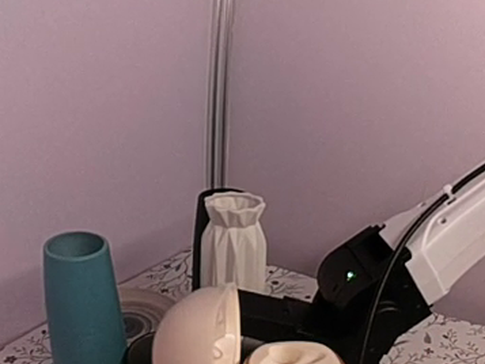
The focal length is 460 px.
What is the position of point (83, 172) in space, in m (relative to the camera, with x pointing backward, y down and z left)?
(-0.702, -0.015, 0.250)

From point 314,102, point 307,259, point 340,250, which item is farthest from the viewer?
point 307,259

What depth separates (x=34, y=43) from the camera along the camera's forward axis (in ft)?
1.909

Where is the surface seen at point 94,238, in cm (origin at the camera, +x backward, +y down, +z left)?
(-48.6, 6.0, 16.2)

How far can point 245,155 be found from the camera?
3.115ft

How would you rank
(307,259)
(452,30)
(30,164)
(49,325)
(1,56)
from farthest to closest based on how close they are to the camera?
(307,259) → (452,30) → (30,164) → (1,56) → (49,325)

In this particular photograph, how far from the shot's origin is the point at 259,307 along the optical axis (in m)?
0.323

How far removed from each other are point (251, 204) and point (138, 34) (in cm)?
38.0

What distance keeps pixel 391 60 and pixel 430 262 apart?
51.9cm

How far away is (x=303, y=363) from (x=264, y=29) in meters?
0.841

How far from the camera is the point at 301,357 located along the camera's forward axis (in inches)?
3.53

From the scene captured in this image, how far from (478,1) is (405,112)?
225 mm

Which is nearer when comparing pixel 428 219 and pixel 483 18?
pixel 428 219

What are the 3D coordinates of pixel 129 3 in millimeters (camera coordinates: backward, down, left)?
(-706, -289, 188)

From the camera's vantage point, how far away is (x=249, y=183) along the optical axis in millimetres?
960

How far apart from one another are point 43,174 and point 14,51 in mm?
182

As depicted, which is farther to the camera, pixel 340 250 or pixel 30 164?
pixel 30 164

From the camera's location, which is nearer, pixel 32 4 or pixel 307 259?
pixel 32 4

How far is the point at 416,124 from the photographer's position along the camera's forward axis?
73.5cm

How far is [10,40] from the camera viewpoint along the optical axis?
0.547 m

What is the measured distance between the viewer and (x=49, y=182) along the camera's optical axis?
2.135 ft

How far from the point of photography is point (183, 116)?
0.879 meters

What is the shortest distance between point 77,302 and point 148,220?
415 mm
